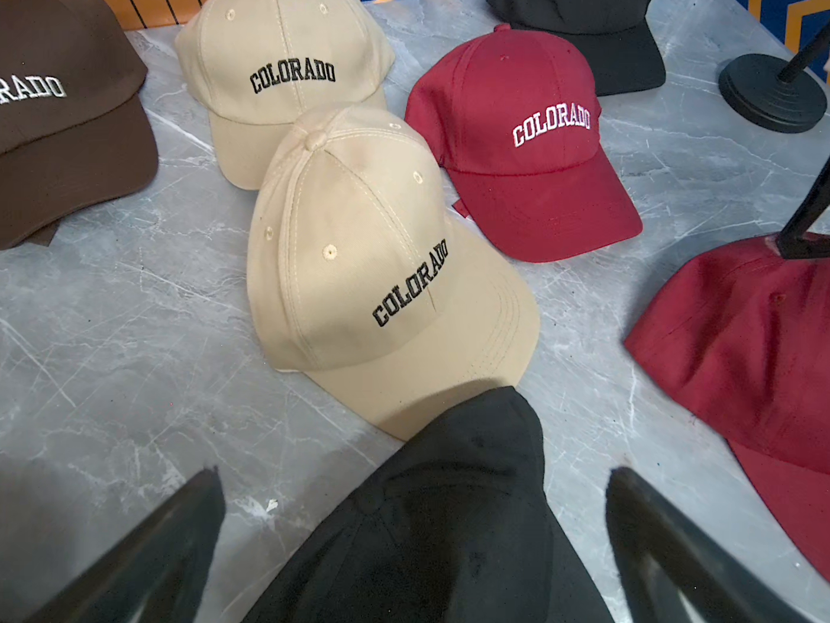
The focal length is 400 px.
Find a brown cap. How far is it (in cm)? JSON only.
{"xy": [21, 70], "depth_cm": 32.0}
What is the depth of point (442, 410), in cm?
28.1
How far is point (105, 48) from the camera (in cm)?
37.5
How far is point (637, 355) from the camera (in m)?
0.317
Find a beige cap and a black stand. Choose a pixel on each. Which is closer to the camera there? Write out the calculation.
Beige cap: pixel (281, 48), depth ~ 35.4 cm
Black stand: pixel (770, 90), depth ~ 46.0 cm
Comparison: 35.4 < 46.0
Answer: beige cap
